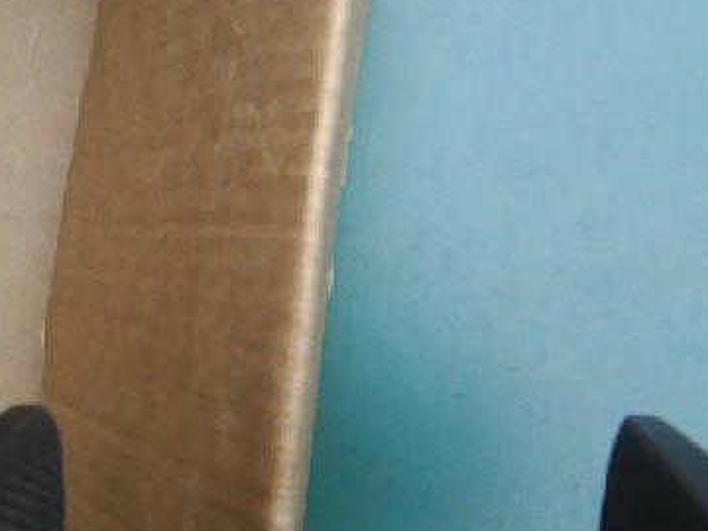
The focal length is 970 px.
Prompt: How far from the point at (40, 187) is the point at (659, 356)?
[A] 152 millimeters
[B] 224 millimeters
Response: A

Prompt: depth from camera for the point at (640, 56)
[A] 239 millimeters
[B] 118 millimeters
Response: A

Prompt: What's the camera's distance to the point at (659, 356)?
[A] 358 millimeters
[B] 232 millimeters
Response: B

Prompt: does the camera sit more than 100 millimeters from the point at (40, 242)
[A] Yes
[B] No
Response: A

